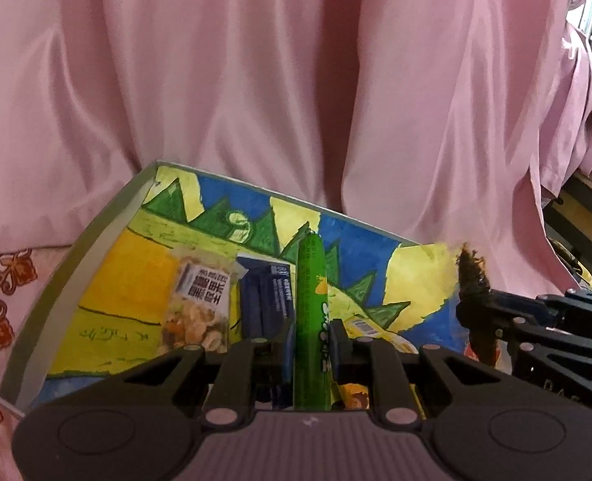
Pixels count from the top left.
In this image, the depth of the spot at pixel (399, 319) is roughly 26.7 cm.
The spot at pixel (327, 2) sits 25.1 cm from the camera.
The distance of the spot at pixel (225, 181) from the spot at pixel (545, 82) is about 44.4 cm.
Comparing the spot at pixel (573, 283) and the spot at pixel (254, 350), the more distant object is the spot at pixel (573, 283).
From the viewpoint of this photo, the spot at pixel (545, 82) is 27.6 cm away.
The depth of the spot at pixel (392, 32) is 22.5 cm.
